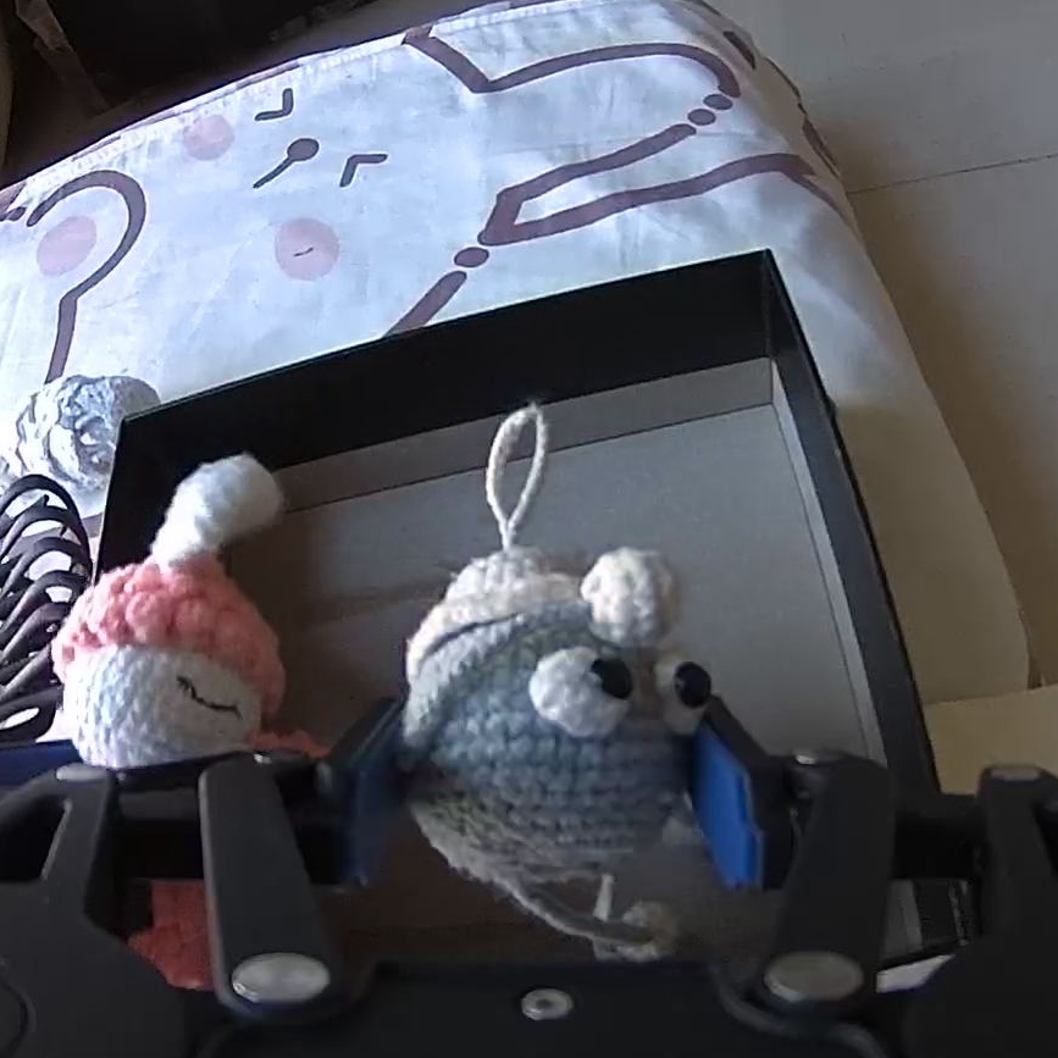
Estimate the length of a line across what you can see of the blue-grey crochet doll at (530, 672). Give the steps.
Real span ≈ 4.3 cm
Opposite edges: (406, 655), (706, 698)
Span in pixels = √((706 − 406)² + (698 − 655)²) = 303 px
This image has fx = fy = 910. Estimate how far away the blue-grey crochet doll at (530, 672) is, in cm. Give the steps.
Depth = focal length × real span / span in pixels = 910 × 4.3 / 303 = 12.9 cm
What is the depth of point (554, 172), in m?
0.366
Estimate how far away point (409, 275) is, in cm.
35.7
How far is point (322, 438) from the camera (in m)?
0.273
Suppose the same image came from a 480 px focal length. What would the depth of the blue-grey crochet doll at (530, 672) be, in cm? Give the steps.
Depth = focal length × real span / span in pixels = 480 × 4.3 / 303 = 6.8 cm
